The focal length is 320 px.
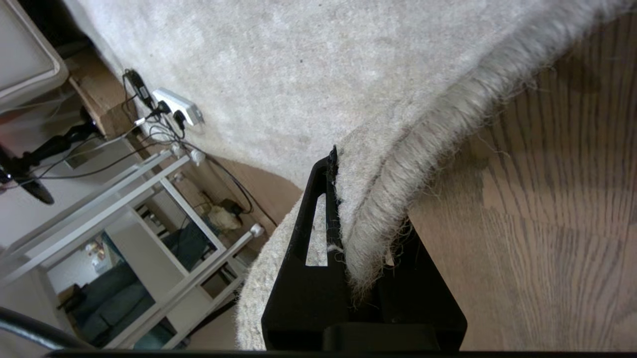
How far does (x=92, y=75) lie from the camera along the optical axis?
3.981ft

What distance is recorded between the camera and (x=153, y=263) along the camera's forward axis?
1.230 m

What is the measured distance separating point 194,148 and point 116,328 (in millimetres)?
719

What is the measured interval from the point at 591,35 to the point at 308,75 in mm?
299

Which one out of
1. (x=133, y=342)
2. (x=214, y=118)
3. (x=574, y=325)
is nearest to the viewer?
(x=574, y=325)

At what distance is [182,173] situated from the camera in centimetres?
163.7

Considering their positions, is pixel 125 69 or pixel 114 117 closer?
pixel 125 69

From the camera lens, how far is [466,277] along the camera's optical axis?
1.572 feet

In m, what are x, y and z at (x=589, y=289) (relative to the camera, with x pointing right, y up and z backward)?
(0.286, -0.113, -0.337)

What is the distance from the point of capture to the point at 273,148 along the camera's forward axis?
2.148ft

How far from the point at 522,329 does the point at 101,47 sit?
1.422 m

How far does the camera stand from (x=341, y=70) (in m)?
0.382

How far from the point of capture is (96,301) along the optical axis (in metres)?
1.237

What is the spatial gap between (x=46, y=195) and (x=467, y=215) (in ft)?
5.955

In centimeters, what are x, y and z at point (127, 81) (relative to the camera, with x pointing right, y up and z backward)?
(-69.8, 36.9, -115.2)

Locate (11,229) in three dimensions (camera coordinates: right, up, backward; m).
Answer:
(-1.538, -0.231, -1.578)

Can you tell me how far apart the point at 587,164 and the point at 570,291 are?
18.1 centimetres

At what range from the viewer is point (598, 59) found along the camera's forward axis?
0.212 meters

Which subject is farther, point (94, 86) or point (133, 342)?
point (94, 86)

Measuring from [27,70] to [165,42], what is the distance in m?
0.673

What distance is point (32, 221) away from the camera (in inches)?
63.35

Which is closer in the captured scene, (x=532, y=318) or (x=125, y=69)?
(x=532, y=318)

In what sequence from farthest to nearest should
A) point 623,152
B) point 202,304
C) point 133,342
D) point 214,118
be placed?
point 202,304
point 133,342
point 214,118
point 623,152
